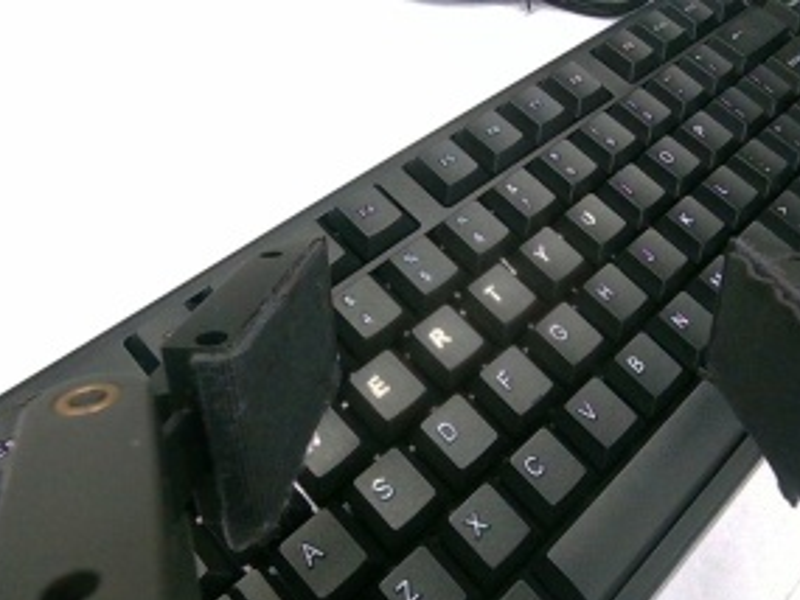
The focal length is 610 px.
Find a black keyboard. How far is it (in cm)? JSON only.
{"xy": [534, 455], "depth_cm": 13.7}
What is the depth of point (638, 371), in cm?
15.0
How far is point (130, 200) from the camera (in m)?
0.178
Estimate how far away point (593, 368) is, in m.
0.154
